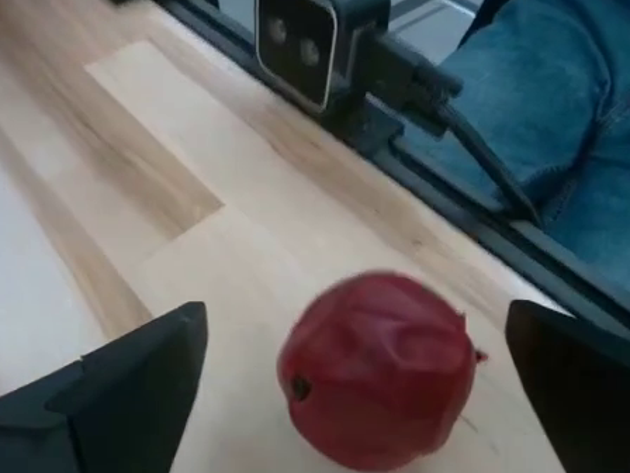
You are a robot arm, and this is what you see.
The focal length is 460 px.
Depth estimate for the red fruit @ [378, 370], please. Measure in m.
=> 0.095
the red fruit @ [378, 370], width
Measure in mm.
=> 42
